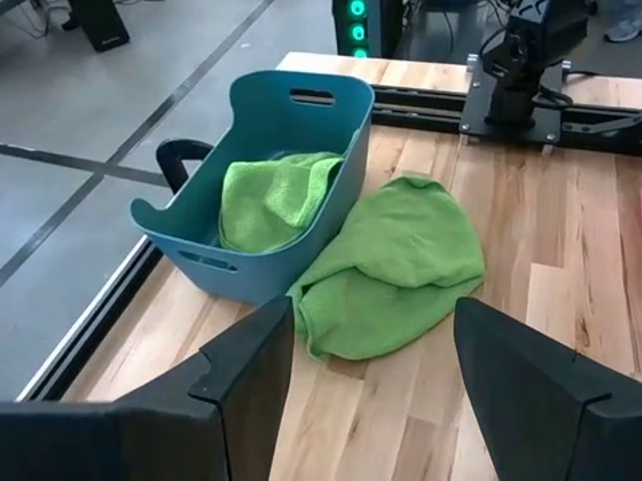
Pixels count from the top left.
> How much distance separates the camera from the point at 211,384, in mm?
63mm, roughly.
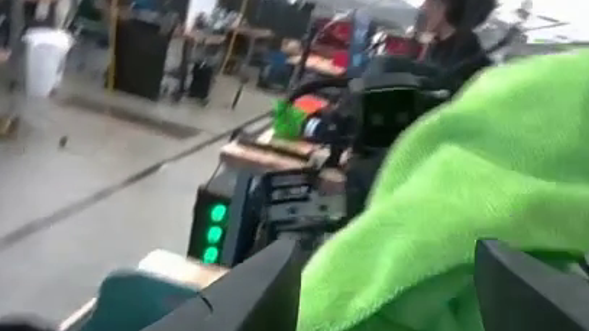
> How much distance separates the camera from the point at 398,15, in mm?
5166mm, roughly.
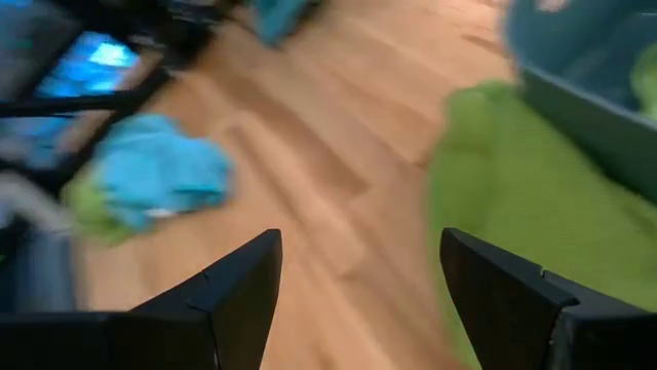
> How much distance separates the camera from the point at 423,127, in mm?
333mm, roughly.
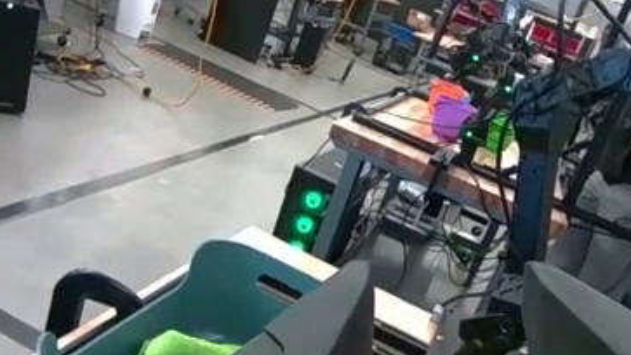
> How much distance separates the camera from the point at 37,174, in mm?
2719mm, roughly.
